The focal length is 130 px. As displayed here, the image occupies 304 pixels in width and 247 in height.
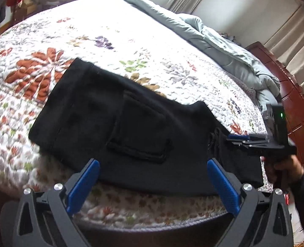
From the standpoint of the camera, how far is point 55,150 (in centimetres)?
11.2

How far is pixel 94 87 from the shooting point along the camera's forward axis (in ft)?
0.576

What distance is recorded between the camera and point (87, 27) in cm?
33.1

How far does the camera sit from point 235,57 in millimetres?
736

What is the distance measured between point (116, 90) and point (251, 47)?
82.51 inches

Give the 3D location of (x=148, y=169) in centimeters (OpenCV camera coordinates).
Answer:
(-0.6, 6.5, 17.7)

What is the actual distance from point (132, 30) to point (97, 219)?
26.66 inches

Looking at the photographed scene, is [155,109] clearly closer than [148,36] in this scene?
Yes

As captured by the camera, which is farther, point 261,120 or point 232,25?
point 232,25

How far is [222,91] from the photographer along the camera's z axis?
53.4 centimetres

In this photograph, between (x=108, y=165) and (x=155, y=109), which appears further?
(x=155, y=109)

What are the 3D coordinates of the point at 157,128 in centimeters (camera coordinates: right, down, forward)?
(0.9, 0.8, 21.6)

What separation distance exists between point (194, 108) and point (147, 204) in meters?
0.228

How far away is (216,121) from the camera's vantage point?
0.318 m

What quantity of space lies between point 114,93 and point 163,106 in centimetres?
9.7

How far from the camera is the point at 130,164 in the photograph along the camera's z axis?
0.167 meters

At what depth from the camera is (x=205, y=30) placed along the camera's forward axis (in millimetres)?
835

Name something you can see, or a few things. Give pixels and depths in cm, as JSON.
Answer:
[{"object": "patch pocket", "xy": [139, 136], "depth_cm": 19.2}, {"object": "floral quilt", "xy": [109, 38], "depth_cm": 34.9}, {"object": "black pants", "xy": [114, 133], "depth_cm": 17.0}]
